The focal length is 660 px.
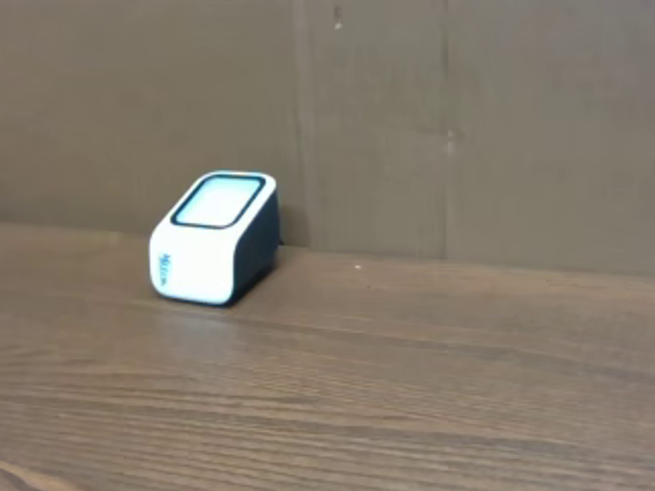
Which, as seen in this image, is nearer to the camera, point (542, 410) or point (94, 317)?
point (542, 410)

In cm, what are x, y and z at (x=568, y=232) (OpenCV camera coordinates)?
(21.7, -1.1, 59.8)

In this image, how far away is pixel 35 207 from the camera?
2.895 ft

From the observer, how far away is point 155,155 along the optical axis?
2.481ft

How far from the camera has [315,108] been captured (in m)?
0.653

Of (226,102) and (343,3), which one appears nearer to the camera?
(343,3)

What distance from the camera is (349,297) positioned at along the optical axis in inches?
23.03

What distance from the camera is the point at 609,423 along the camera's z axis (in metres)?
0.401

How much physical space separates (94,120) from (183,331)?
13.95 inches

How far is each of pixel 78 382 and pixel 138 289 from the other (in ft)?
0.539

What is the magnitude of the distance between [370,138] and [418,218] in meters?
0.090

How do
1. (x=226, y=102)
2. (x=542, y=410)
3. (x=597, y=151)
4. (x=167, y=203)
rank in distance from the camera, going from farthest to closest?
(x=167, y=203) → (x=226, y=102) → (x=597, y=151) → (x=542, y=410)

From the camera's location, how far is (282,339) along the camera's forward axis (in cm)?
52.2

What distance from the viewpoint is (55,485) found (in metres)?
0.377

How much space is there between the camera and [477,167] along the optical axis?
61.0 centimetres

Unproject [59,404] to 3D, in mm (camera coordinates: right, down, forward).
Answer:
(-190, 113, 455)

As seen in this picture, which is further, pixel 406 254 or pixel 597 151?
pixel 406 254

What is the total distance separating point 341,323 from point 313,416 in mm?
128

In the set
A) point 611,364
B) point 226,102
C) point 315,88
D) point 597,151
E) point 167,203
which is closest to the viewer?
point 611,364

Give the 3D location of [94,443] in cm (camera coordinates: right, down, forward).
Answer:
(-15.0, 12.8, 41.2)

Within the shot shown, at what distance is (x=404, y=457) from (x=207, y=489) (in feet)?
0.380

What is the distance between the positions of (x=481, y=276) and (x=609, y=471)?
10.43 inches

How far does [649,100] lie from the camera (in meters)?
0.538
